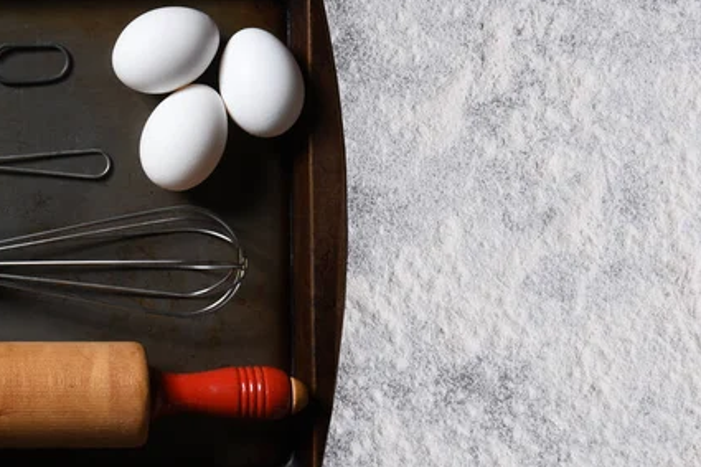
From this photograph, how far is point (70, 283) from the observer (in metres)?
0.74

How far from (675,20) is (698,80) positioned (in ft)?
0.16

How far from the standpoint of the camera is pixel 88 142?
764 mm

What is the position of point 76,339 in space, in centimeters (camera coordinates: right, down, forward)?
(-19, 7, 76)

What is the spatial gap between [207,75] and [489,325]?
11.1 inches

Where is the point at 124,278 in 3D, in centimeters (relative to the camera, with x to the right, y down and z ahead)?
(-16, 3, 76)

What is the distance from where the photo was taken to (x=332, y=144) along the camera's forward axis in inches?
31.0

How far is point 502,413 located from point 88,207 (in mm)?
344

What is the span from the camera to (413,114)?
83 cm

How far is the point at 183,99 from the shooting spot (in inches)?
29.1

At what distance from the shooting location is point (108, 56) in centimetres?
77

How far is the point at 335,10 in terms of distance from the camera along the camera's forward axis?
0.84 meters

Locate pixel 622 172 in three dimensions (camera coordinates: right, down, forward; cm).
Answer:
(21, -5, 84)

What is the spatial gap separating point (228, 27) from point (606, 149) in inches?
11.9

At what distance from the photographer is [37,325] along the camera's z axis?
754mm

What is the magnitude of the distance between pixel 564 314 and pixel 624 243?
0.24 ft

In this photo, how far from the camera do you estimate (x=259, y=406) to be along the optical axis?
28.4 inches

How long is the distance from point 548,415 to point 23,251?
1.33 feet
